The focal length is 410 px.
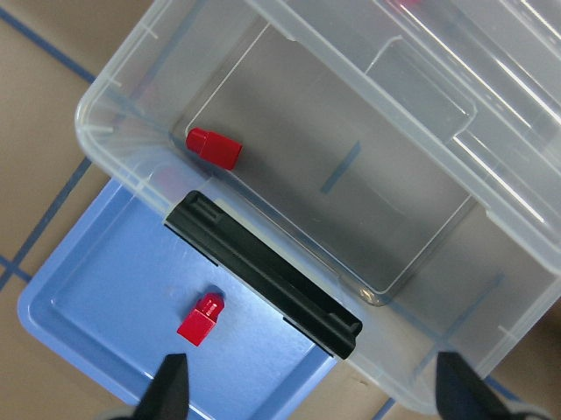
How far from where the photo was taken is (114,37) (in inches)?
17.50

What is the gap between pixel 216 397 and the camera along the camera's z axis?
506 mm

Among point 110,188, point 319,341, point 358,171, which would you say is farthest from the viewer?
point 358,171

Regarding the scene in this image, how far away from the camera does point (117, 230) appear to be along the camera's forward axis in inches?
18.58

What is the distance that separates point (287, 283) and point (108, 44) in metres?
0.336

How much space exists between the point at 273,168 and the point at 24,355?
381mm

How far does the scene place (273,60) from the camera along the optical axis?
1.483ft

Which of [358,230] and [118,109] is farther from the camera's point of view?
[358,230]

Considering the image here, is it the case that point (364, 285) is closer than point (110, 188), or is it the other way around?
point (110, 188)

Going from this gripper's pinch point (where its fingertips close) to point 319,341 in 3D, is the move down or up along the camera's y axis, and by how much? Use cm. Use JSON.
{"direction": "down", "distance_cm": 4.7}

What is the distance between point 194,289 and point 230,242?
0.202m

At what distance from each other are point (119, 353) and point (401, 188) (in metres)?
0.394

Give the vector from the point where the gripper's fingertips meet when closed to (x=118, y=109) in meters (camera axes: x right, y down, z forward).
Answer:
(-0.144, -0.138, 0.164)

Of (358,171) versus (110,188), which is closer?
(110,188)

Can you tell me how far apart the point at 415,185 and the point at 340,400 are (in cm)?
28.6

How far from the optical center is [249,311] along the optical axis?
49.2cm

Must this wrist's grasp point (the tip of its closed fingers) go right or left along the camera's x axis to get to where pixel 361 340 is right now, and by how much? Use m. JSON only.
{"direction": "right", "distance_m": 0.055}

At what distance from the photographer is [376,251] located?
48.6cm

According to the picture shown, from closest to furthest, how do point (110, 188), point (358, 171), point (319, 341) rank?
point (319, 341) → point (110, 188) → point (358, 171)

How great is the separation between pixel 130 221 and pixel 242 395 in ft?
0.837

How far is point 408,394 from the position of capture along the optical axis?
1.093 ft

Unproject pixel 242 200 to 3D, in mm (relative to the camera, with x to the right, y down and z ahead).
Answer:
(-48, -10, 463)

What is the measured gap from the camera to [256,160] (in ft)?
1.526

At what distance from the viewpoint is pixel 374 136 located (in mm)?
467

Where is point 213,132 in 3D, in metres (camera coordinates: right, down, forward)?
(-0.075, -0.081, 0.428)

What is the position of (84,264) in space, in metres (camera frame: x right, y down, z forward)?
(-0.234, 0.065, 0.476)

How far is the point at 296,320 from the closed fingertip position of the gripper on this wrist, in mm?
161
